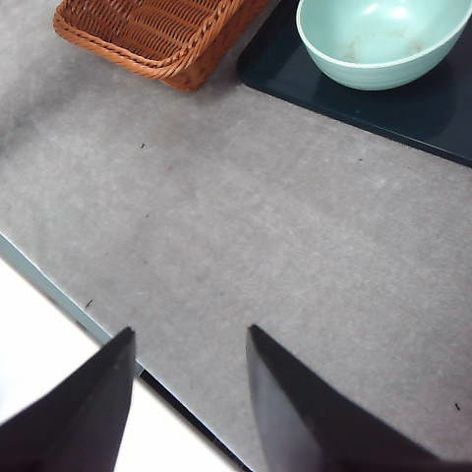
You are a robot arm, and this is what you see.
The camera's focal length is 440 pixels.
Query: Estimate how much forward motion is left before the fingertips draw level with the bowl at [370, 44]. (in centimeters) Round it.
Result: about 30 cm
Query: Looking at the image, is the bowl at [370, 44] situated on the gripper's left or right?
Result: right
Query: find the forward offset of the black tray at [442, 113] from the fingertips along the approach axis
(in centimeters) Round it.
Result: about 23 cm
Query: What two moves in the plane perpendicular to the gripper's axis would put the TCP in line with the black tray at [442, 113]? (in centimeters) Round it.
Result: 19 cm right, then 4 cm up
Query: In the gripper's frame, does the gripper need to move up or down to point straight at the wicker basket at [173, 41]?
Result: up
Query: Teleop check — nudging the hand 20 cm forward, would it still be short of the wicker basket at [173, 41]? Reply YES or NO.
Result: YES
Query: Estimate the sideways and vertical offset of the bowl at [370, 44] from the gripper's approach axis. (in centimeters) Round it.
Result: 15 cm right, then 9 cm up
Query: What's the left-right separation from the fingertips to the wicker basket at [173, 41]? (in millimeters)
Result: 16 mm left
